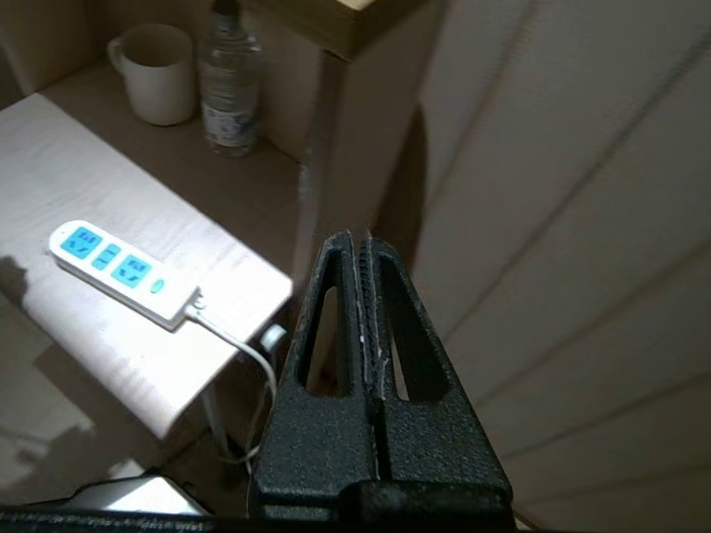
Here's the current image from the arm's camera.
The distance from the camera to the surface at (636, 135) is 16 in.
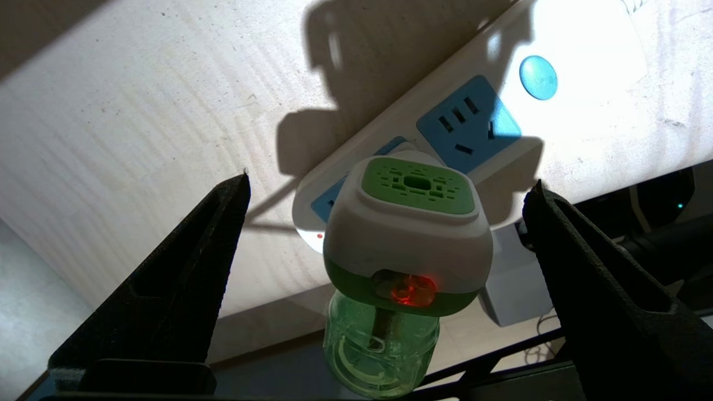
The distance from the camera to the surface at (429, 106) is 6 in.
